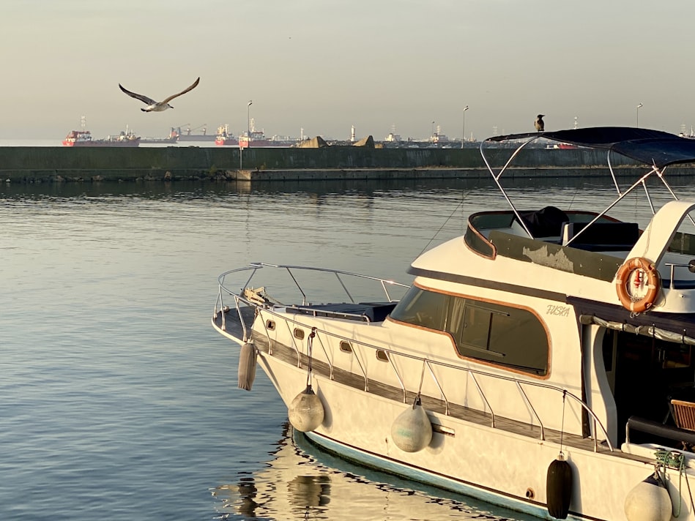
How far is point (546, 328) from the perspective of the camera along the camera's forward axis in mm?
10792

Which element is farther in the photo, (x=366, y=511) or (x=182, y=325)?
(x=182, y=325)

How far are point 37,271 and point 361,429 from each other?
19.9 meters

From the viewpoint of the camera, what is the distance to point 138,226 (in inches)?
1707

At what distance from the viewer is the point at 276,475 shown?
13.1 meters

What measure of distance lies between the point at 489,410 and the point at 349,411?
2005mm

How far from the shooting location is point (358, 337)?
13.0 metres

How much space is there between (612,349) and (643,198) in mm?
54574

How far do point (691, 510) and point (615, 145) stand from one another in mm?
3903

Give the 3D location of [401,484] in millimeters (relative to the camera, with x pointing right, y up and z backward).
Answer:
(672, -2784, -12207)

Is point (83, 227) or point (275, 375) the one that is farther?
point (83, 227)

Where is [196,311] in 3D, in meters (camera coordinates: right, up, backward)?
(-3.62, -1.22, -23.56)

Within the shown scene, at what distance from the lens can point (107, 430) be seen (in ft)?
48.5

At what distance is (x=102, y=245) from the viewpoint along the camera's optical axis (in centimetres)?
3630

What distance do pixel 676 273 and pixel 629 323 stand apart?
1.16 meters

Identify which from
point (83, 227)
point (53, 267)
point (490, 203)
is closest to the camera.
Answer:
point (53, 267)

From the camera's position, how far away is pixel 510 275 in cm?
1111

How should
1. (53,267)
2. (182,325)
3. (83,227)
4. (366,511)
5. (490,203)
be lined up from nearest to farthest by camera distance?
(366,511) < (182,325) < (53,267) < (83,227) < (490,203)

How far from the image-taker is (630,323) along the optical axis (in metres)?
9.85

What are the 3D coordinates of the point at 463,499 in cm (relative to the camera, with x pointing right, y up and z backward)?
(137, -281, -1158)

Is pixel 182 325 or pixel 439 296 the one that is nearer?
pixel 439 296

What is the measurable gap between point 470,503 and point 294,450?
131 inches

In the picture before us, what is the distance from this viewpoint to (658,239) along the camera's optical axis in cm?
995
